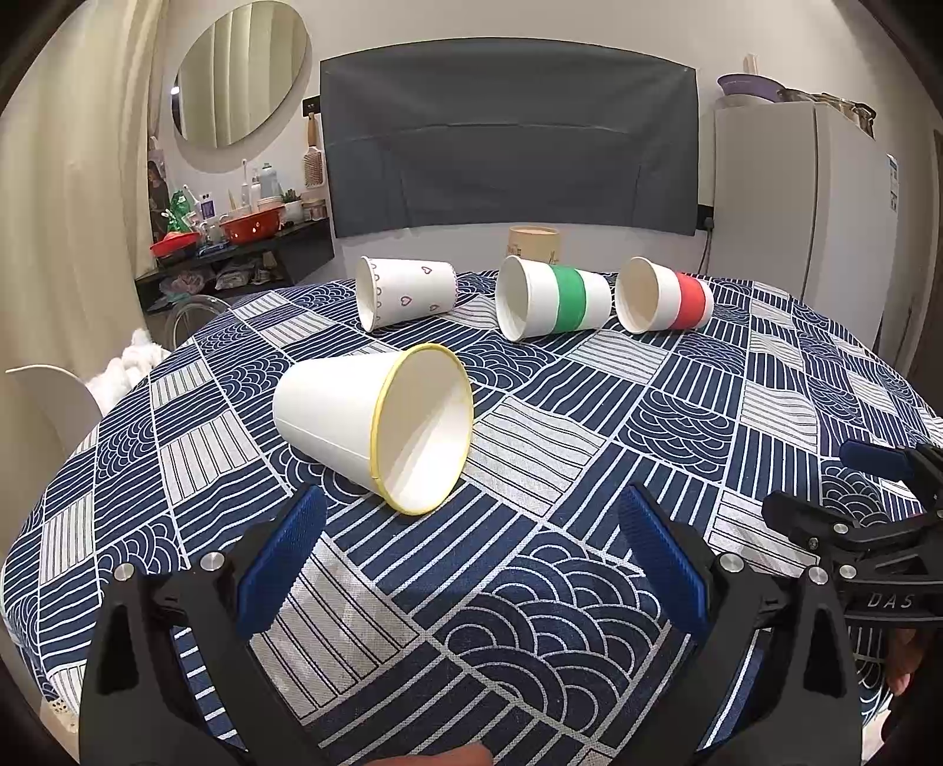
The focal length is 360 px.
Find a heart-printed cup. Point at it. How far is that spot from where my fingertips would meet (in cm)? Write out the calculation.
Where the fingertips would meet: pixel (468, 478), depth ~ 13.1 cm
Heart-printed cup: pixel (414, 288), depth ~ 32.9 cm
Forward = object depth - fingertip depth = 32.9 - 13.1 = 19.8 cm
Right of the fingertips ~ -5.1 cm
Down from the fingertips ~ -12.4 cm
Straight-line distance = sqrt(forward**2 + right**2 + down**2) = sqrt(19.8**2 + (-5.1)**2 + (-12.4)**2) = 23.9 cm
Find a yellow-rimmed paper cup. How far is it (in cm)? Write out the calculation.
Pixel: (420, 437)
Opposite edges: (310, 360), (466, 456)
Apparent size = sqrt((466 - 310)**2 + (456 - 360)**2) = 183 px
True size ~ 9.6 cm
Distance from the camera = focal length * true size / apparent size = 360 * 9.6 / 183 = 18.9 cm
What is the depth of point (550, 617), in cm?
11.6
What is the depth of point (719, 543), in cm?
13.1
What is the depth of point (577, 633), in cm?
10.9
